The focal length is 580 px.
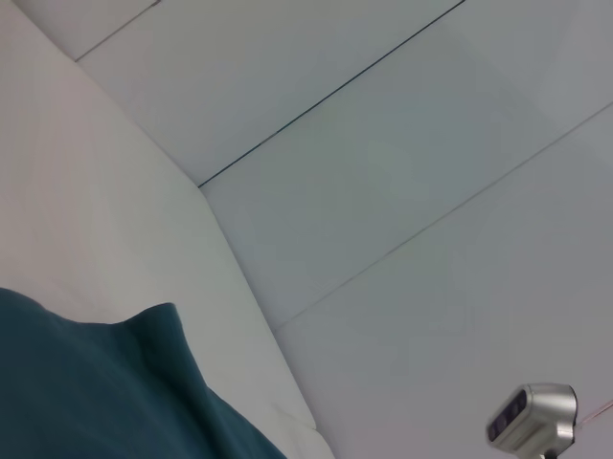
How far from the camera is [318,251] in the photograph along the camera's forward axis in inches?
42.44

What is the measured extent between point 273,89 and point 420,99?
0.935ft

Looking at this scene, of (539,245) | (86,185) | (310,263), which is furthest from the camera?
(310,263)

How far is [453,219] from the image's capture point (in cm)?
100.5

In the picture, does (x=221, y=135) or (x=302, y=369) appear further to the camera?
(x=221, y=135)

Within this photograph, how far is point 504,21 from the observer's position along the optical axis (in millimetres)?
1131

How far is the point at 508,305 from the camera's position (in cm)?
90.0

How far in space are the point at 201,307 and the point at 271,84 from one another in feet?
1.812

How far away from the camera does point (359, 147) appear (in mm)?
1144

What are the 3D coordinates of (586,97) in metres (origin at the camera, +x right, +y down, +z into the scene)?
(0.493, -0.236, 1.016)

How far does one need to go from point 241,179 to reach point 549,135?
23.17 inches

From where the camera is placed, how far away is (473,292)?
3.056 feet

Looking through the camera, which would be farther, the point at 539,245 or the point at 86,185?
the point at 539,245

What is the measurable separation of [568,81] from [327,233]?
50.4cm

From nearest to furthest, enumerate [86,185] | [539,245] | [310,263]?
1. [86,185]
2. [539,245]
3. [310,263]

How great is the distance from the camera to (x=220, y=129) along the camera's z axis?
1150 millimetres

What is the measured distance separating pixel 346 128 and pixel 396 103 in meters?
0.108

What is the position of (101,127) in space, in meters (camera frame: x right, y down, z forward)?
(-0.280, -0.149, 0.824)

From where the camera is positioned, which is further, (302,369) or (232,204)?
(232,204)

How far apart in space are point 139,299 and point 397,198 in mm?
616

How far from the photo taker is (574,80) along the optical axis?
1.037m

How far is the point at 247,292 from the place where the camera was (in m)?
1.044

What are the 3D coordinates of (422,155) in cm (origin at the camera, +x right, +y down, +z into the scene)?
(22.7, -14.6, 108.6)
